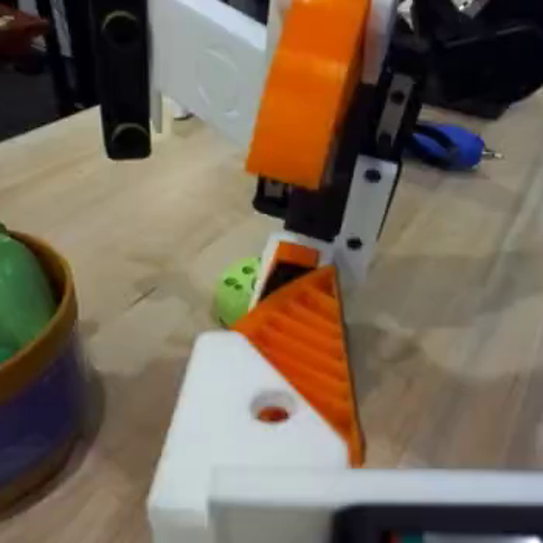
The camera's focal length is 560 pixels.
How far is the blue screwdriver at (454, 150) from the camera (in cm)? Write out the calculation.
Actual size ≈ 4.7 cm
Edge pixels: (446, 170), (463, 129)
Size in the image = sqrt((463 - 446)^2 + (170 - 129)^2) = 44 px
Depth = focal length * actual size / size in the image = 560 * 4.7 / 44 = 59.8 cm
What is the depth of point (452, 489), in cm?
10.1
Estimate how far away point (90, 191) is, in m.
0.555
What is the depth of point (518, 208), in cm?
58.8
